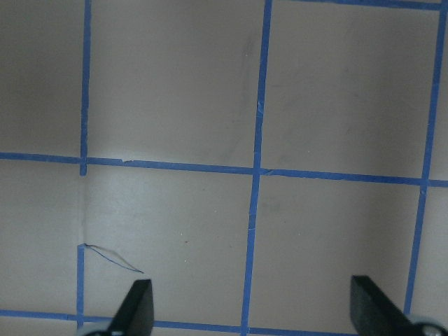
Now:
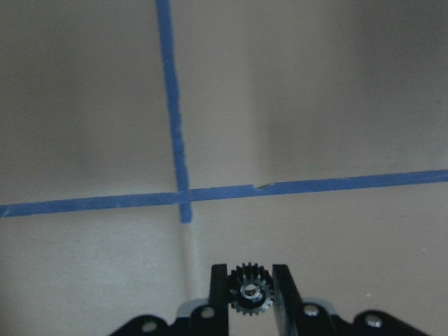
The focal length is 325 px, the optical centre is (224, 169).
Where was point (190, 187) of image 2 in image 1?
[88, 156]
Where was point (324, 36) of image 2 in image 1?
[165, 86]
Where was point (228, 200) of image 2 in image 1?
[108, 167]
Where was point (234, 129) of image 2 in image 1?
[115, 128]
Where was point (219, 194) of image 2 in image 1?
[103, 162]
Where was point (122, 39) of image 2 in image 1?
[62, 74]
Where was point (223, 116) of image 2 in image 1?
[110, 120]
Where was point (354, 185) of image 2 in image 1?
[178, 168]
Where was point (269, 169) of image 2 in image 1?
[132, 152]
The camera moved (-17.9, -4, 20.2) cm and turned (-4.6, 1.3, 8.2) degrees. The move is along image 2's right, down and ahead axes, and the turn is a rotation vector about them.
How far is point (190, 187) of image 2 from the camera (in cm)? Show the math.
Match in image 1: (88, 156)
Lens distortion: small
With the camera's turn undone = (88, 156) rotated by (4.6, -1.3, -8.2) degrees = (76, 150)
Parallax in x = 76 − 190 = -114 px
Pixels from centre = 76 − 224 = -148 px
Depth = (focal length × move right − pixels from centre × move ahead) ÷ parallax = (325 × (-17.9) − (-148) × 20.2) ÷ (-114) = (-5817.5 − (-2989.6)) ÷ (-114) = -2827.9 ÷ (-114) = 24.8 cm
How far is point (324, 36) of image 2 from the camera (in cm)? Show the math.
Match in image 1: (165, 86)
Lens distortion: small
With the camera's turn undone = (165, 86) rotated by (4.6, -1.3, -8.2) degrees = (142, 67)
Parallax in x = 142 − 324 = -182 px
Pixels from centre = 142 − 224 = -82 px
Depth = (focal length × move right − pixels from centre × move ahead) ÷ parallax = (325 × (-17.9) − (-82) × 20.2) ÷ (-182) = (-5817.5 − (-1656.4)) ÷ (-182) = -4161.1 ÷ (-182) = 22.9 cm
